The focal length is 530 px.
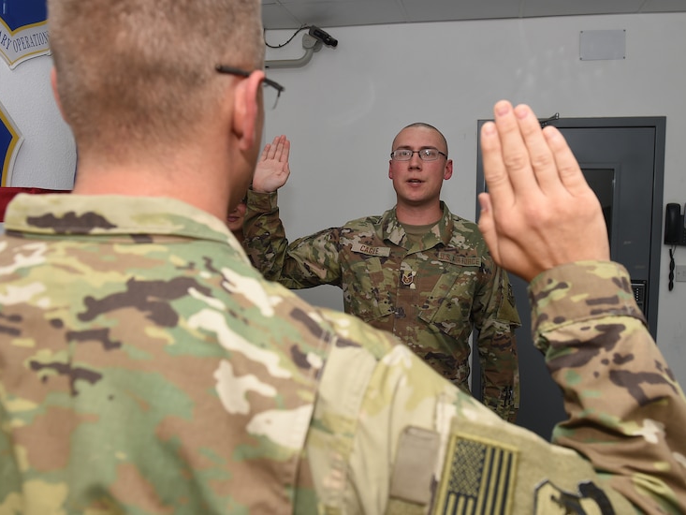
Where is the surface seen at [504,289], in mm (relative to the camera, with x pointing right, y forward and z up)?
(658, 2180, -131)

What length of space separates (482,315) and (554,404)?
124cm

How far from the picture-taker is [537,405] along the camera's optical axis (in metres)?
3.07

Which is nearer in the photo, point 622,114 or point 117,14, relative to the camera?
point 117,14

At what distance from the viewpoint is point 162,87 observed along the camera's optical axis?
0.57 metres

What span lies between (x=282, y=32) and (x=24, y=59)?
1.81 meters

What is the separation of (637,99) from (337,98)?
5.47 feet

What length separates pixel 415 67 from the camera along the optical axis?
3.12m

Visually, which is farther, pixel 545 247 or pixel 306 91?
pixel 306 91

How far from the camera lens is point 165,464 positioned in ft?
1.59

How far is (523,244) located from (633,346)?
0.16 metres

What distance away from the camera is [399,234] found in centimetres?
226

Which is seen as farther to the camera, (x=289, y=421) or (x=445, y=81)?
(x=445, y=81)

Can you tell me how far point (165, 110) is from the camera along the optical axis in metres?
0.57

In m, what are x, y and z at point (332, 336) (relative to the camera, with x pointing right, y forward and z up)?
(-0.01, 0.54, -0.08)

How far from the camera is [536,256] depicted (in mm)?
634

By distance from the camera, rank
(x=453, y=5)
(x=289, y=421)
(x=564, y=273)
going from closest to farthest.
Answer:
(x=289, y=421), (x=564, y=273), (x=453, y=5)

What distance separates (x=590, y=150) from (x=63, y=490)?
3.13m

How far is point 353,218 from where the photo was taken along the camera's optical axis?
10.6ft

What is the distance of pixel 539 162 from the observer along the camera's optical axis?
24.3 inches

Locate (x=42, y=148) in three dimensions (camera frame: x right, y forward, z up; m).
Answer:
(-1.05, 1.84, 0.38)

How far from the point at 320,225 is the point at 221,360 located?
278cm

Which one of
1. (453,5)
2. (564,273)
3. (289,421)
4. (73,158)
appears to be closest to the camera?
(289,421)
